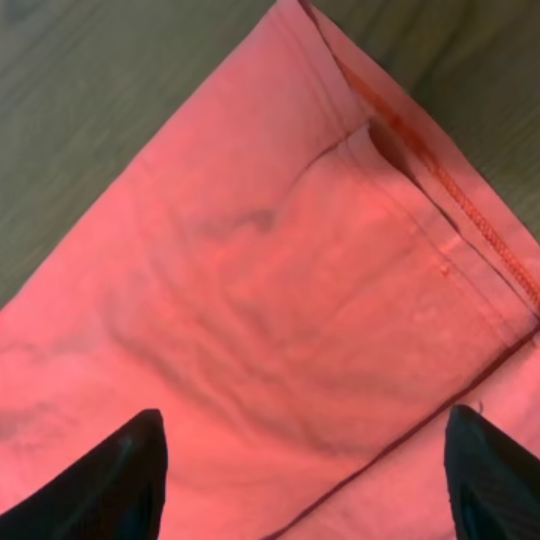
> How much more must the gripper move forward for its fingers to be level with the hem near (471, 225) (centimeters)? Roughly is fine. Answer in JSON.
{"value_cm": 15}
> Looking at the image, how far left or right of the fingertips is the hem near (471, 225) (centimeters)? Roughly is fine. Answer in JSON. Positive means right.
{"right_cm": 8}
